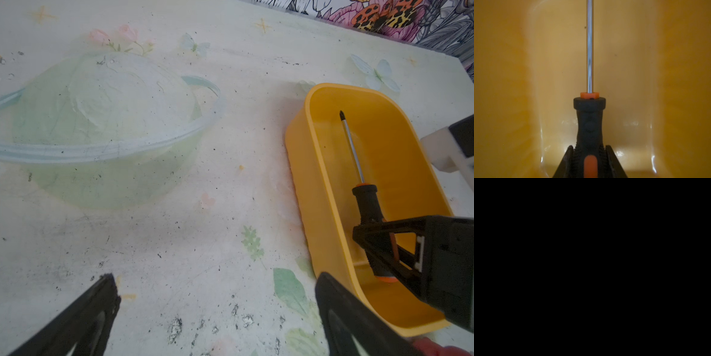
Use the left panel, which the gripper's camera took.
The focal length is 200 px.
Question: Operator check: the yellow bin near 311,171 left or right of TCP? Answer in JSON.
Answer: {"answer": "right"}

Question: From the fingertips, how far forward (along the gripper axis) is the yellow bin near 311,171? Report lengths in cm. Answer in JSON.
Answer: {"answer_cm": 14.0}

